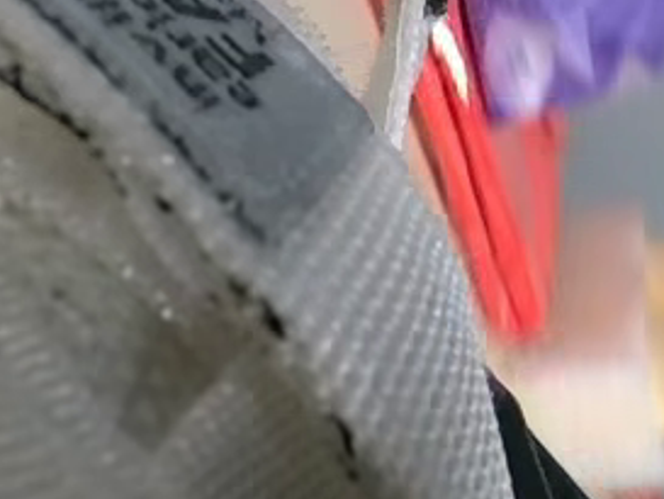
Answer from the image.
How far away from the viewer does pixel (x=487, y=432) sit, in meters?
0.062 m
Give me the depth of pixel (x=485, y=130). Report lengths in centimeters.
35.1 cm
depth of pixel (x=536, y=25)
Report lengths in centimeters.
32.8 cm
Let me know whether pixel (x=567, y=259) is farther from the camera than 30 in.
no
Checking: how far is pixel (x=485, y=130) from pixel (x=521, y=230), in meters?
0.049 m
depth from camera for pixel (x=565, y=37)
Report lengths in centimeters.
33.1 cm
